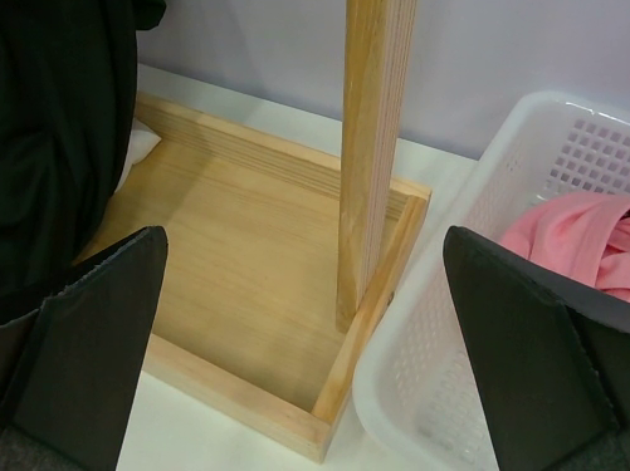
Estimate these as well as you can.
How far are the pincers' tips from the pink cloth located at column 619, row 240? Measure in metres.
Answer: approx 0.319 m
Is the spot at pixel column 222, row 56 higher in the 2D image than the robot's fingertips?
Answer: Yes.
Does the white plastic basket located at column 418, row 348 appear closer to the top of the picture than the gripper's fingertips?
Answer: No.
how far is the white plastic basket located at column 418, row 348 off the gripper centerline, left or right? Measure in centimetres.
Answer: Around 7.7 cm to the right.
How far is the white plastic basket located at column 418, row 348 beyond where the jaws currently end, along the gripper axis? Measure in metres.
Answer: It's 0.045 m.
